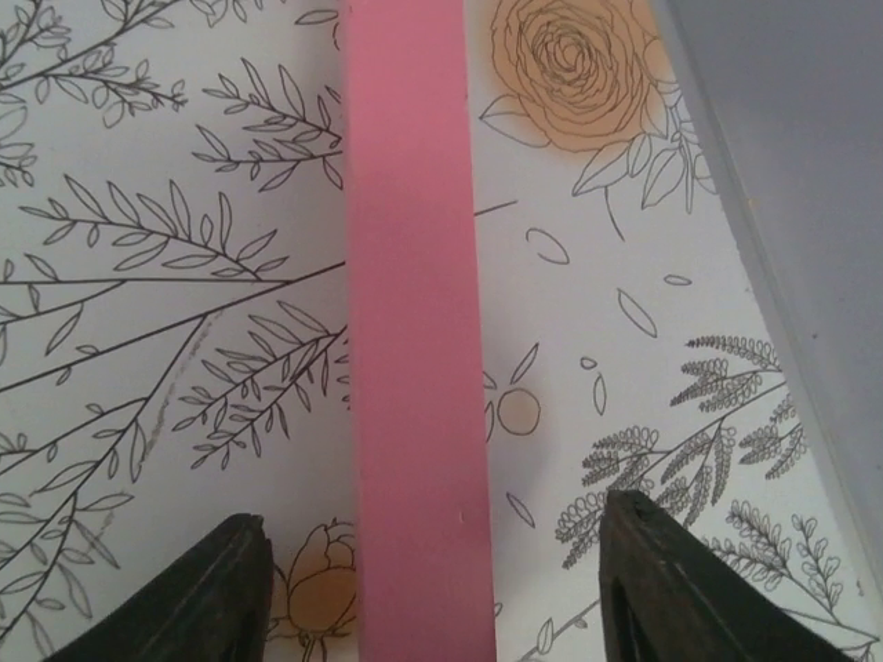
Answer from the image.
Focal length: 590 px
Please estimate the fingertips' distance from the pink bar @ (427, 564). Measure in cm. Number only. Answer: 1.8
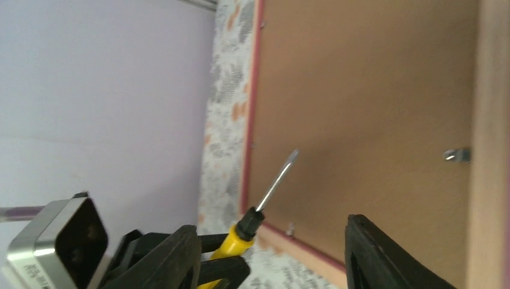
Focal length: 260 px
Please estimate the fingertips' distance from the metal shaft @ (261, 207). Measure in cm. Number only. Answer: 7.0
